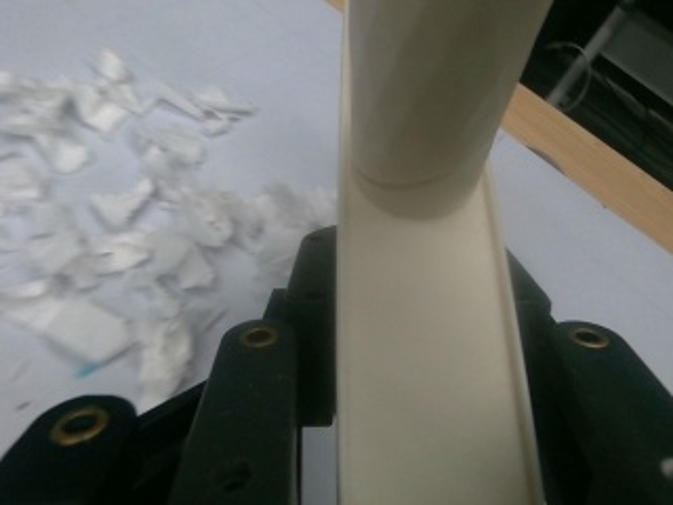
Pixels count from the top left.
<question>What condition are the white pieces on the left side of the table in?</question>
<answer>Torn and crumpled</answer>
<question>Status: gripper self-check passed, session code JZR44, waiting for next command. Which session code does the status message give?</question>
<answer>The session code is JZR44.</answer>
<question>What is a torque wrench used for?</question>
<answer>It is used to tighten a bolt or nut to a specific torque.</answer>
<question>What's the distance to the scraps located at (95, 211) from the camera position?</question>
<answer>205 mm</answer>
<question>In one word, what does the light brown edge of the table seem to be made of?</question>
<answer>Wood</answer>
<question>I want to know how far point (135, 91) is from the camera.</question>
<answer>248 mm</answer>
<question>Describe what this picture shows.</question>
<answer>A close view past a cream-coloured part and black gripper pieces shows a pale tabletop with torn white scraps scattered on the left.</answer>
